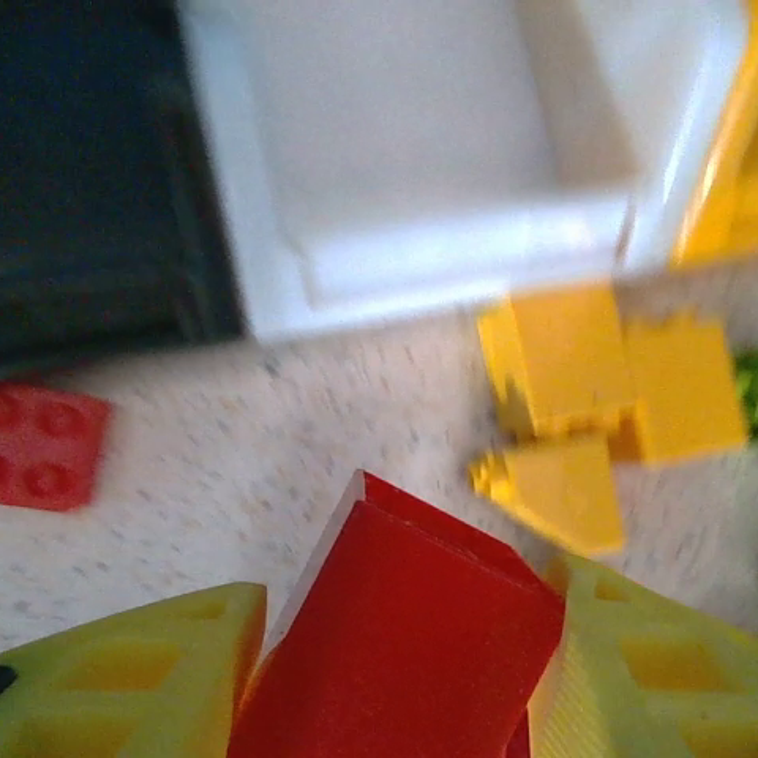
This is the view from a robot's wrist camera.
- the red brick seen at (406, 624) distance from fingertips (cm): 2
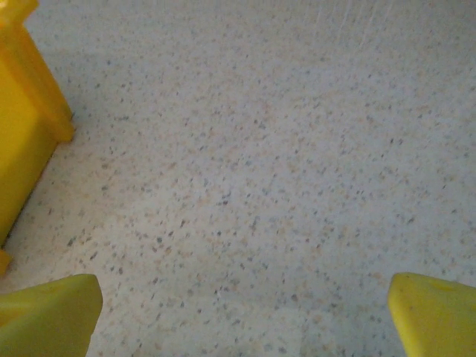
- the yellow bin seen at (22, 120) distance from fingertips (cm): 15
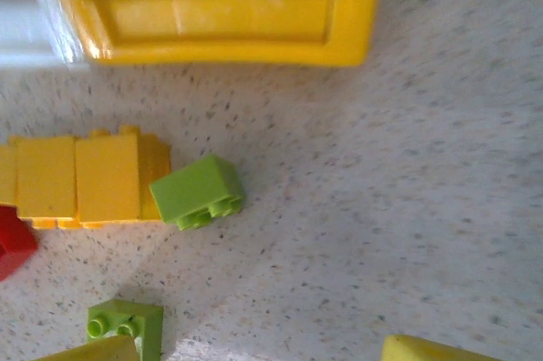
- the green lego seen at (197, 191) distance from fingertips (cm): 8
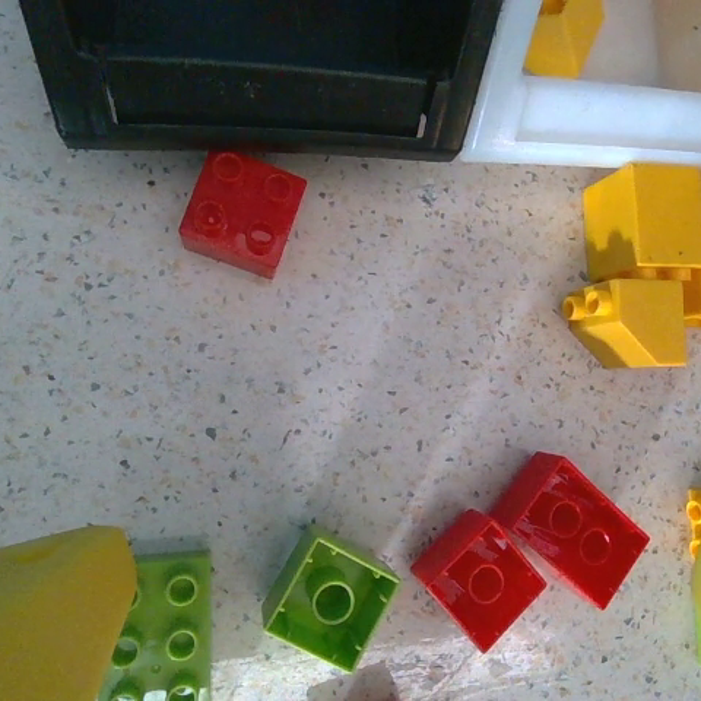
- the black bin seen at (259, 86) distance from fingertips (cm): 14
